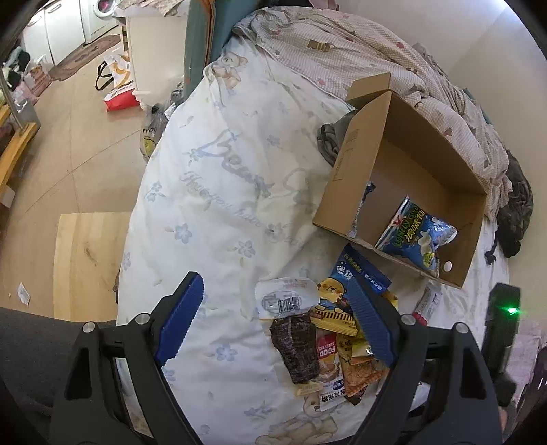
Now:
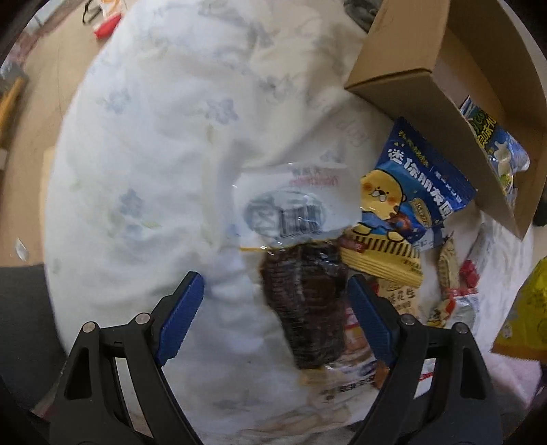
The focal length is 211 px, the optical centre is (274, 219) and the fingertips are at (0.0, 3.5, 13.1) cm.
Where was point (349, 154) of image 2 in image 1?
[315, 265]
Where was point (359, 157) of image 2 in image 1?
[321, 267]
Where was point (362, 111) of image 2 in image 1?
[323, 237]
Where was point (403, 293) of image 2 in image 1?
[343, 343]
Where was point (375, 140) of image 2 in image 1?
[331, 254]
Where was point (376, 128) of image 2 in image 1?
[332, 246]
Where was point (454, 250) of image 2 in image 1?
[395, 309]
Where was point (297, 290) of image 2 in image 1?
[289, 338]
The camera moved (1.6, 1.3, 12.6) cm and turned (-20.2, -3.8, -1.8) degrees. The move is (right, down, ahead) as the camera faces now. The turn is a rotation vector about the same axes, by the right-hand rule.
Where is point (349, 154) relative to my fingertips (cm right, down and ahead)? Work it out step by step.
Same point in image 1: (315, 265)
Lens distortion: too large to triangulate
Depth by eye ≈ 13.6 cm
Right of the camera ≈ 5.2 cm
Down from the camera ≈ -4.5 cm
Offset = (right, down, depth) - fingertips = (5.2, -4.5, 13.6) - (0.0, 3.5, 13.1) = (5.2, -8.0, 0.5) cm
Between the fingers? no
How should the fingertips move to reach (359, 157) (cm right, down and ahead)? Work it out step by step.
Same point in image 1: (321, 267)
Lens distortion: too large to triangulate
Depth by eye ≈ 13.8 cm
Right of the camera ≈ 6.1 cm
Down from the camera ≈ -4.4 cm
Offset = (right, down, depth) - fingertips = (6.1, -4.4, 13.8) - (0.0, 3.5, 13.1) = (6.1, -7.9, 0.7) cm
Between the fingers? no
